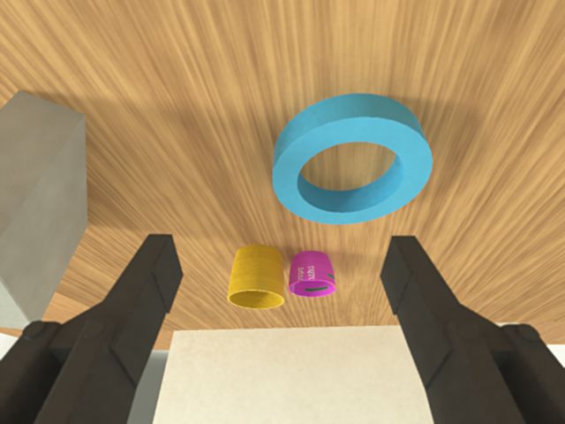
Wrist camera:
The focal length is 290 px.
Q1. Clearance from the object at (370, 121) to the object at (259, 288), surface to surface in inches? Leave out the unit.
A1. 3.7

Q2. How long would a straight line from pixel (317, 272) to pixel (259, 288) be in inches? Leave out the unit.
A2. 2.7

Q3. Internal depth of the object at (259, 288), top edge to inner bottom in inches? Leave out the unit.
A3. 2.0

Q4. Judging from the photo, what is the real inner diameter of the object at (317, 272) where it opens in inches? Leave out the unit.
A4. 2.1

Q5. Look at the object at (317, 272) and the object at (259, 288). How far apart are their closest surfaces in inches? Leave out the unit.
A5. 0.2

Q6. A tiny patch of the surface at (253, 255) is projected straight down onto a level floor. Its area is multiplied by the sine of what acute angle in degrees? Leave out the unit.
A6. 6

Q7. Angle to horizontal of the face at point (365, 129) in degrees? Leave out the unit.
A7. 0

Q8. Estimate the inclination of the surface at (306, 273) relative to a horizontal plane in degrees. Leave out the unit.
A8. 88

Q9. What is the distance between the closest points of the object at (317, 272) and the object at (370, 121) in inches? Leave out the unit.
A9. 3.5

